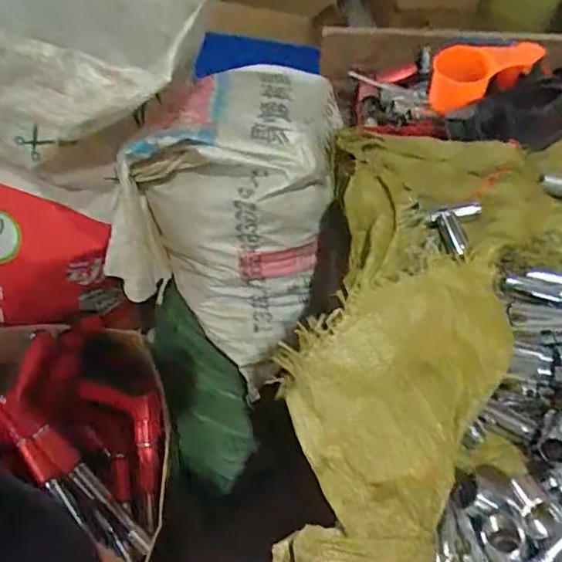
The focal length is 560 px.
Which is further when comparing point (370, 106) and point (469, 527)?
point (370, 106)

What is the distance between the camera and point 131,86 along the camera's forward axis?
1.705 ft

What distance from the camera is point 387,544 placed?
40.2 cm

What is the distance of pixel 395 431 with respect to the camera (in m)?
0.407

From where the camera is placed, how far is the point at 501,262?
634mm

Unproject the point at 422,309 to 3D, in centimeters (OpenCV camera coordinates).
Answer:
(11.1, 2.3, 43.8)

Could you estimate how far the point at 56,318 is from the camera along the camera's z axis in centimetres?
82.8

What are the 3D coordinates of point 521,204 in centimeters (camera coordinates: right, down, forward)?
(29.0, -9.2, 67.2)

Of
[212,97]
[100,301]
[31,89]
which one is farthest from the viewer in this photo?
[100,301]

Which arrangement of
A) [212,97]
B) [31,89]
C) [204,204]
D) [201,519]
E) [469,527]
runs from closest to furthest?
[469,527] < [31,89] < [204,204] < [212,97] < [201,519]

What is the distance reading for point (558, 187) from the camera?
69.6 centimetres

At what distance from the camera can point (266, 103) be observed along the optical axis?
0.719 m

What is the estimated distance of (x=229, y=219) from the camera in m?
0.662

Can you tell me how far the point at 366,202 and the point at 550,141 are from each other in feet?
1.056

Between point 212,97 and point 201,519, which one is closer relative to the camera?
point 212,97

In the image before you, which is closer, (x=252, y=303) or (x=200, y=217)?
(x=200, y=217)

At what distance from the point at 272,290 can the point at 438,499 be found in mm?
382

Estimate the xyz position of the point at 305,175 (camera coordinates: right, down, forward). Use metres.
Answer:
(0.027, -0.118, 0.627)

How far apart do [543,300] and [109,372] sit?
56.0 cm

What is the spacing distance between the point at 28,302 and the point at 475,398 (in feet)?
2.058

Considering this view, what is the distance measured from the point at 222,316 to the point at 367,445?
39.9 cm

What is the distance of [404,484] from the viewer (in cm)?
40.5

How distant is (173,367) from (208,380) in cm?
7.9
